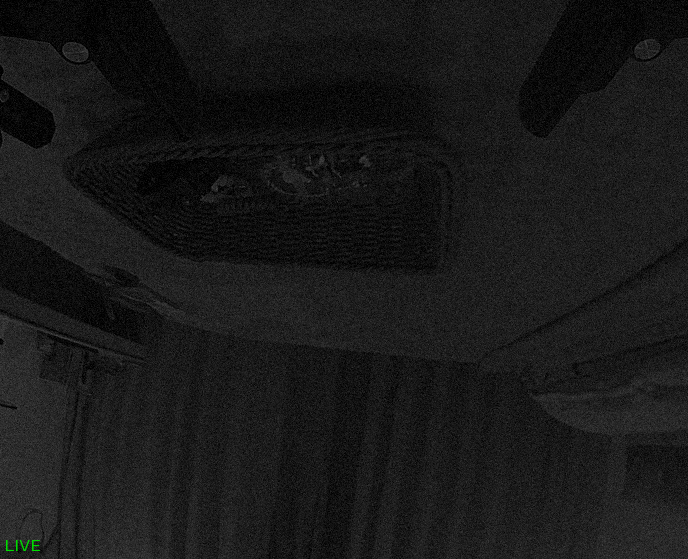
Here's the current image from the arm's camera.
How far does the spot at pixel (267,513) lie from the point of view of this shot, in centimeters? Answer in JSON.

{"answer_cm": 182.2}

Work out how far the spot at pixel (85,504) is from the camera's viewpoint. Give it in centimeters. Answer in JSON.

{"answer_cm": 181.2}

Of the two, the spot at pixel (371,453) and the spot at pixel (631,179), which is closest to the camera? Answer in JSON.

{"answer": "spot at pixel (631,179)"}

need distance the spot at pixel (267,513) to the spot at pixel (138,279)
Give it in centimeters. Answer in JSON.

{"answer_cm": 158.3}

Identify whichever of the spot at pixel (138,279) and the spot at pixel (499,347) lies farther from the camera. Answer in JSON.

{"answer": "spot at pixel (499,347)"}

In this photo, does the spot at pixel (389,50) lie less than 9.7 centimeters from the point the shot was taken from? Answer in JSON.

{"answer": false}

